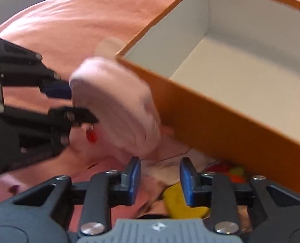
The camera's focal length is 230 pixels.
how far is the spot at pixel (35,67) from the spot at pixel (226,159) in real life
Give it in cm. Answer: 21.4 cm
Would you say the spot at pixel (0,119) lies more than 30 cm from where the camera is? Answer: no
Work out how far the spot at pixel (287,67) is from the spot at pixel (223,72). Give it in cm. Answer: 10.8 cm
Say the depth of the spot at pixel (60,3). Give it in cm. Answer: 29.8 cm
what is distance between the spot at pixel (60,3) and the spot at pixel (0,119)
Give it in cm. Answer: 25.1 cm
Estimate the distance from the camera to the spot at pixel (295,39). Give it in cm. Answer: 27.4 cm
